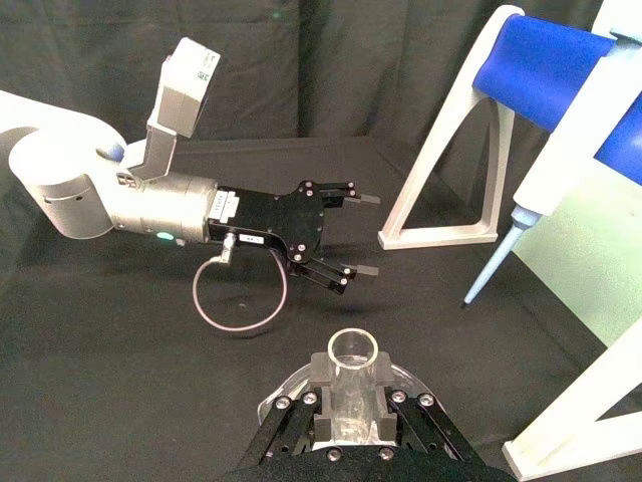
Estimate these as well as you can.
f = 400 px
(1) What depth would a depth sensor at the camera report for the point at (x=176, y=287)? No need to be exact.
Solution: 42 cm
(2) How far from the point at (x=226, y=177) is the point at (x=107, y=251)? No need to be exact.
Solution: 23 cm
(3) depth from camera for the point at (x=65, y=53)
No need to be exact.
Solution: 62 cm
(4) What's the depth of the point at (x=390, y=436) in this frame? No need to be exact.
Solution: 14 cm
(5) nearer the camera? the point at (x=226, y=177) or the point at (x=107, y=251)
Solution: the point at (x=107, y=251)
(6) Figure out whether the point at (x=148, y=258) or the point at (x=203, y=128) is nearer the camera.
Solution: the point at (x=148, y=258)
(7) Checking: how far is the point at (x=390, y=436) from the point at (x=176, y=287)? No need to be exact.
Solution: 34 cm
(8) Measure the point at (x=203, y=128) to the point at (x=148, y=258), straight line. No need to be exact.
Solution: 35 cm
